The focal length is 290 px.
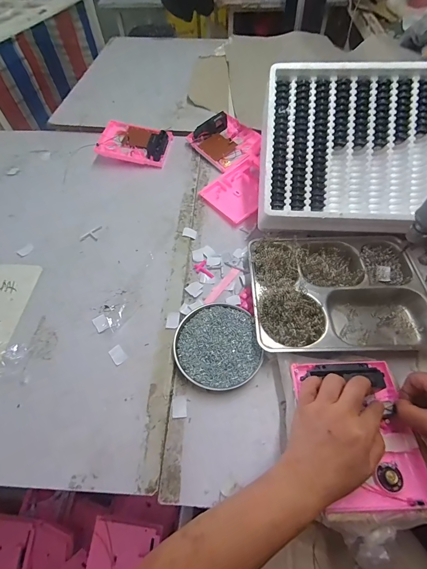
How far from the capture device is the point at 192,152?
2.357 feet

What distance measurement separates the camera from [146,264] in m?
0.539

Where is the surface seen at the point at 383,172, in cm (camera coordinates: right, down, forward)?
(28.8, -18.9, 48.6)

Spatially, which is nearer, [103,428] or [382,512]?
[382,512]

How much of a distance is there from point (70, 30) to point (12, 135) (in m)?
0.788

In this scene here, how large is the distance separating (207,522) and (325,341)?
266 mm

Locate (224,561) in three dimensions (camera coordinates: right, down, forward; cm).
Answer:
(1.0, 25.4, 26.4)

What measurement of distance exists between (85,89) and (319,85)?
79.4 centimetres

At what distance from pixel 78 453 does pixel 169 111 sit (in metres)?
0.842

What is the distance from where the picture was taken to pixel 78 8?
3.695ft

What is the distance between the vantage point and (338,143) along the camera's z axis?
1.587 feet

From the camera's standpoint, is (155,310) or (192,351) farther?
(155,310)

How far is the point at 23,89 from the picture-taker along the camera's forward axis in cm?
134.2

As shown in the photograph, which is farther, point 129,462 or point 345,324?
point 345,324

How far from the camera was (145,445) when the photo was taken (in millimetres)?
384

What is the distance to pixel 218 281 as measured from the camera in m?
0.527

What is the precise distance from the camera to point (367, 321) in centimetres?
47.5

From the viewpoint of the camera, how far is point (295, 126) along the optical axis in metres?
0.488

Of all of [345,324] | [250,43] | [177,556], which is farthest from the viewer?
[250,43]

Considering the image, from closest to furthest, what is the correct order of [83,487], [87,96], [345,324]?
1. [83,487]
2. [345,324]
3. [87,96]

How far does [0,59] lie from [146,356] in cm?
153.7

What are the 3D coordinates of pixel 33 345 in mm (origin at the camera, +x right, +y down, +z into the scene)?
(-288, 98, 461)

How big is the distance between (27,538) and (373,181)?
1.227 meters
